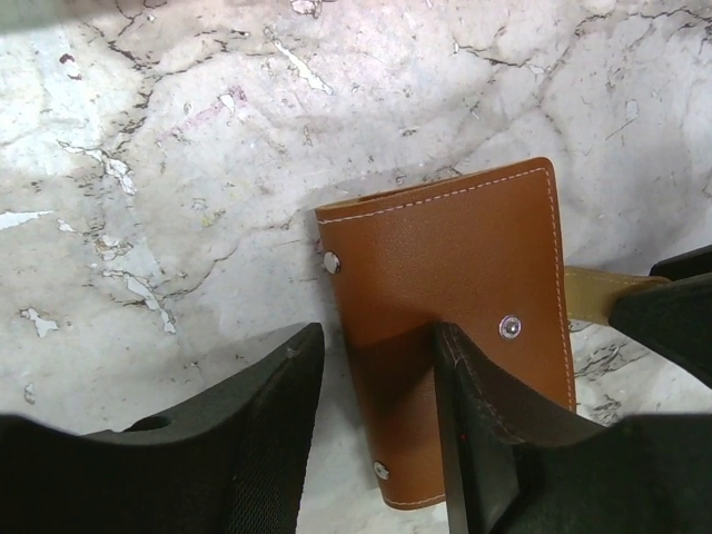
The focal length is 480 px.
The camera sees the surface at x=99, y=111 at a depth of 0.125 m.
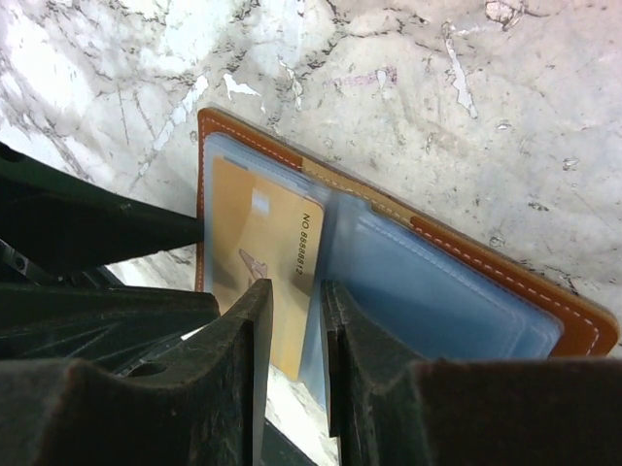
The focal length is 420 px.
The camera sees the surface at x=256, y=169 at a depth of 0.150 m.
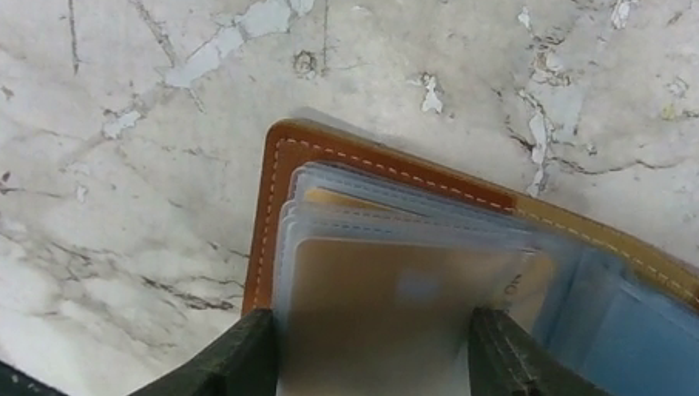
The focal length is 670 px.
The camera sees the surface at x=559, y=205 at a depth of 0.141 m.
